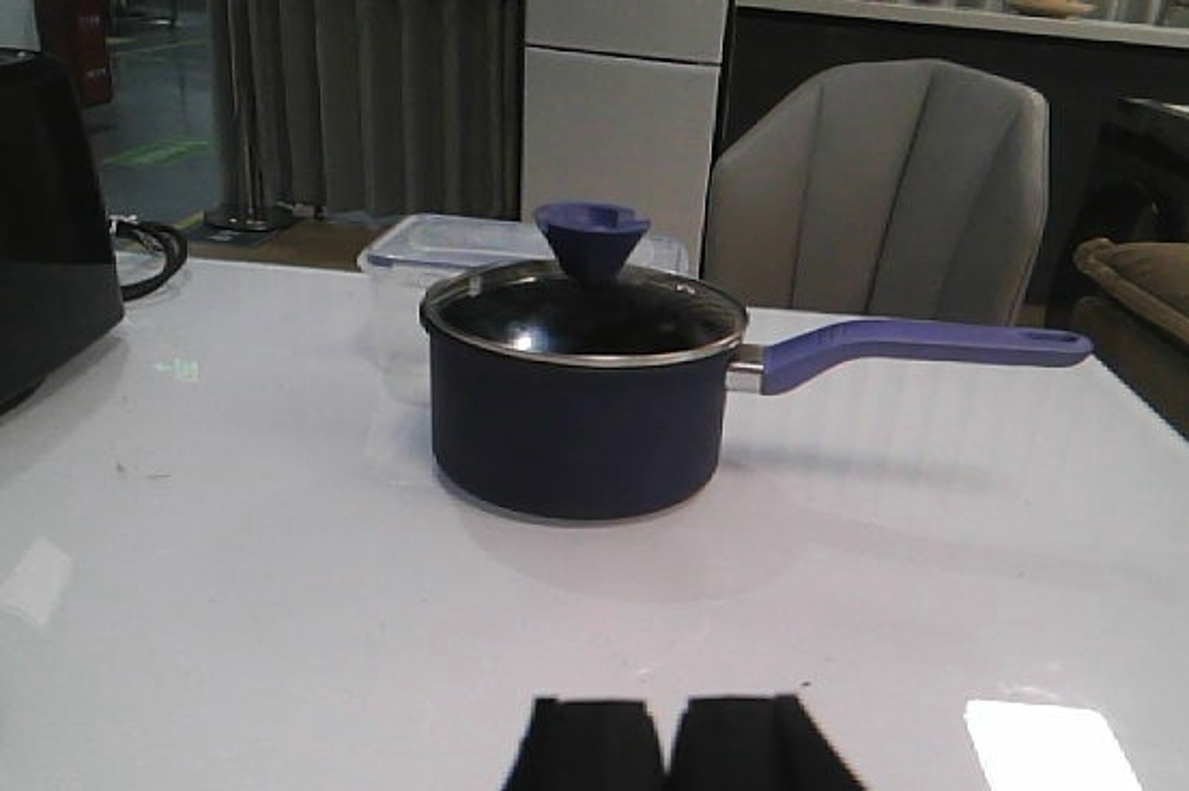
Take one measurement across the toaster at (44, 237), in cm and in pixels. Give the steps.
True span ≈ 18.2 cm
Edges: (44, 56), (44, 379)
Span in the image = 379 − 56 = 323 px
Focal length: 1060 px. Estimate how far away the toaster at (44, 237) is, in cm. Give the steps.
Depth = focal length × true span ÷ span in the image = 1060 × 18.2 ÷ 323 = 59.7 cm
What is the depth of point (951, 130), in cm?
152.4
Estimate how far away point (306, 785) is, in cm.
35.7
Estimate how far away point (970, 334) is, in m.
0.54
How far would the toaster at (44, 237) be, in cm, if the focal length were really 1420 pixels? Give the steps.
Depth = focal length × true span ÷ span in the image = 1420 × 18.2 ÷ 323 = 80.0 cm
